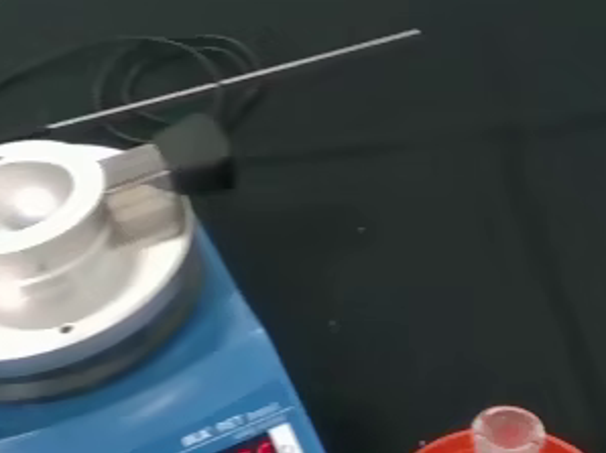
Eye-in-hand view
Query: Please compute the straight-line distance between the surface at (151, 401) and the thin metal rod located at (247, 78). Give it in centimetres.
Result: It comes to 32.6 centimetres.
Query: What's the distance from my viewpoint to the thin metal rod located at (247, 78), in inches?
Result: Somewhere near 31.9 inches.
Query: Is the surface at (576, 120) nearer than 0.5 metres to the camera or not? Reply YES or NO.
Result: NO
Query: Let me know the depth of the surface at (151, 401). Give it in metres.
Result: 0.534 metres or so.
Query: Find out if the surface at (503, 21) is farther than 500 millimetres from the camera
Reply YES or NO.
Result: YES
